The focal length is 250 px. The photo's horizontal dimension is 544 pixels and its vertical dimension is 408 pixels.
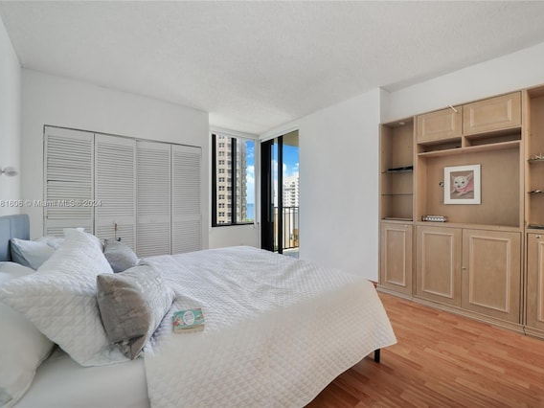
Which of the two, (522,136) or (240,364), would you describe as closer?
(240,364)

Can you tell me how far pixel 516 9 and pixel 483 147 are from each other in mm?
1181

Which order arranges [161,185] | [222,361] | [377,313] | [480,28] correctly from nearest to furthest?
[222,361] < [377,313] < [480,28] < [161,185]

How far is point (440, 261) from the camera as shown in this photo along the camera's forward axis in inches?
110

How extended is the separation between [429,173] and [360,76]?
1.53m

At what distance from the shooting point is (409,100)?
343 cm

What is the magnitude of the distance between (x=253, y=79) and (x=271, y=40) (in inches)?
32.9

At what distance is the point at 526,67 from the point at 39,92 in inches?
212

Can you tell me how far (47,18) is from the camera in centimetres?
223

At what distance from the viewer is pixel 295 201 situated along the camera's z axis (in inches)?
234

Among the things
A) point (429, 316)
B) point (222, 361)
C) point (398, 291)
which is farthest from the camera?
point (398, 291)

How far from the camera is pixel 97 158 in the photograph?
3479 millimetres

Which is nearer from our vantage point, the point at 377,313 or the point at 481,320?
the point at 377,313

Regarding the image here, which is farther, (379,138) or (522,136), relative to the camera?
(379,138)

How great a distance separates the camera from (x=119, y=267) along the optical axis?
1.85m

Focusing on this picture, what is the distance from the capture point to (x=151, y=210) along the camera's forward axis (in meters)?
3.91

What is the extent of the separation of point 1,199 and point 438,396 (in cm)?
347

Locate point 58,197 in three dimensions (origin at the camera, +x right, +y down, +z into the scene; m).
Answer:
(-2.60, -0.08, 3.26)

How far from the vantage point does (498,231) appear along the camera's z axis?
2380mm

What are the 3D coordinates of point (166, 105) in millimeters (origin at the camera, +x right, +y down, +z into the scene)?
(-1612, -1508, 4001)

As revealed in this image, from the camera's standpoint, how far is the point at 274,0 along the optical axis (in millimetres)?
1909

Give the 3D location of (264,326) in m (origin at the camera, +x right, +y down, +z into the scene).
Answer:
(-0.03, 0.62, 1.29)

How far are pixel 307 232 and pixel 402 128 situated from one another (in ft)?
7.43
